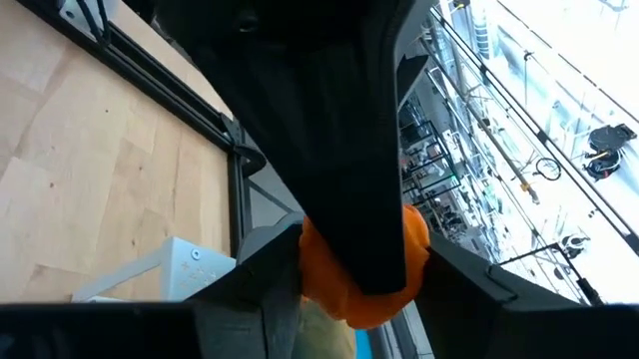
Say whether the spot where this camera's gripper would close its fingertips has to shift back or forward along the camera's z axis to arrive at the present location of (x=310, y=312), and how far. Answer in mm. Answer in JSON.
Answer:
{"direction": "forward", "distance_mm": 128}

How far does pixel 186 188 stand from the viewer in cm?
50.2

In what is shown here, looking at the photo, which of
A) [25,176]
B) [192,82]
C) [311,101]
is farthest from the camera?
[192,82]

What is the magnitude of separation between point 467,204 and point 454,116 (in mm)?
1286

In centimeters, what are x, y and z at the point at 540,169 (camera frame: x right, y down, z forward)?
(249.4, -13.6, 362.9)

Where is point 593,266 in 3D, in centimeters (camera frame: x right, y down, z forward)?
(271.5, 85.6, 317.5)

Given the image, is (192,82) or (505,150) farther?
(505,150)

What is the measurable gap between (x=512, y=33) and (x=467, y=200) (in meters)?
2.17

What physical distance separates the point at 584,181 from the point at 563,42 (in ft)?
4.86

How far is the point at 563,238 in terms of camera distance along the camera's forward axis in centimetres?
347.6

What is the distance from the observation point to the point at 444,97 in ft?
15.52

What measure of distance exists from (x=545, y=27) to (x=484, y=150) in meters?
1.55

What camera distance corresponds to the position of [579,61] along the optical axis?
3.22 metres

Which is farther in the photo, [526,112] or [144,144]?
[526,112]

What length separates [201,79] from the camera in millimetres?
675

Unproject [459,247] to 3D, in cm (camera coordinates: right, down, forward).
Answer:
(3.6, 1.8, 8.4)

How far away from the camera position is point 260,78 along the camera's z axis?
0.222 feet

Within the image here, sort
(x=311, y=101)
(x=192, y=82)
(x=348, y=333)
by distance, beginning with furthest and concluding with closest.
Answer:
(x=192, y=82) > (x=348, y=333) > (x=311, y=101)

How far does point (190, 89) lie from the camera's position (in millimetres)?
604

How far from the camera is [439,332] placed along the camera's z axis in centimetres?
7.9

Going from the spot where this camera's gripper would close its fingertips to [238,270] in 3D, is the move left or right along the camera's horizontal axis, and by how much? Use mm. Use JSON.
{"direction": "left", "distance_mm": 29}

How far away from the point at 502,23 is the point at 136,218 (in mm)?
4839

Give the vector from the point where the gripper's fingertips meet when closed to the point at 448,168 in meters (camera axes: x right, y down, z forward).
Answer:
(1.824, -0.205, 4.513)

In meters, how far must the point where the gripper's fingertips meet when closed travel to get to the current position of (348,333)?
0.16

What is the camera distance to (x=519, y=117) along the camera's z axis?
148.71 inches

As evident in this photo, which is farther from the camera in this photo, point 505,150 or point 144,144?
point 505,150

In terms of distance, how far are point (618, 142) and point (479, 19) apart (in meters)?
2.32
